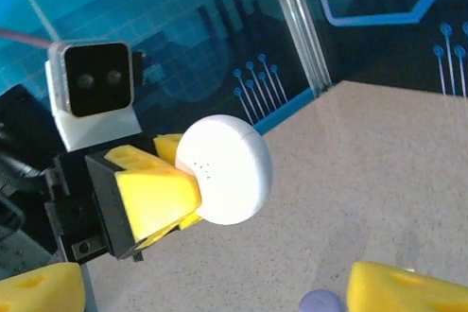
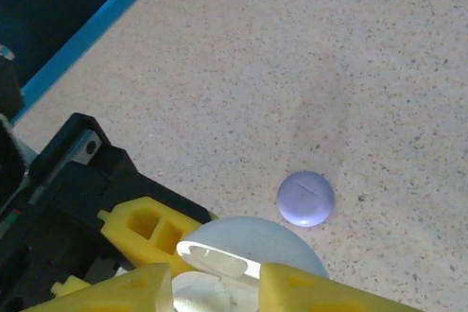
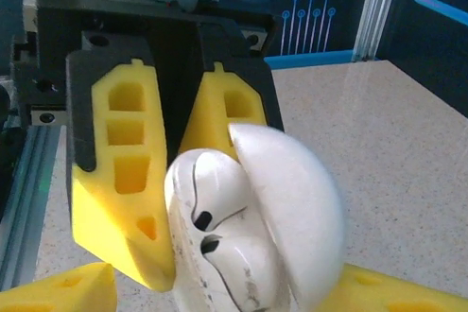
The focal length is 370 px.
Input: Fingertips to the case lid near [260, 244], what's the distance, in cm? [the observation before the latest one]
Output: That's about 1.8cm.
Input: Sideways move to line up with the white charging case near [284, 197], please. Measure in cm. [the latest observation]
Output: My estimate is 1.6cm to the right.
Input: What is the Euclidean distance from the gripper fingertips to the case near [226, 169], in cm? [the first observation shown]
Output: approx 6.5cm
